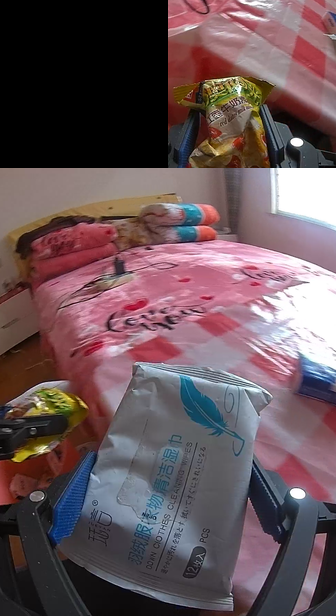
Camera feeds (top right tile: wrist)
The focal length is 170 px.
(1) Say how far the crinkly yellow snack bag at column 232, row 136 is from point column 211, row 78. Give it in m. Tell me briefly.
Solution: That's roughly 0.110m.
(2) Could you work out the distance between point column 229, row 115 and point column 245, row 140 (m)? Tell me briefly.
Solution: Just about 0.016m.
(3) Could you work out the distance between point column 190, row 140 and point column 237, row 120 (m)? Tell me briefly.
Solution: 0.028m or so.
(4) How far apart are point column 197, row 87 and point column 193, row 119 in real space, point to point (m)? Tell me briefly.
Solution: I get 0.021m.
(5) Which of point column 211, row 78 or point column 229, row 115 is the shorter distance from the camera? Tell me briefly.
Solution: Point column 229, row 115 is the nearer one.
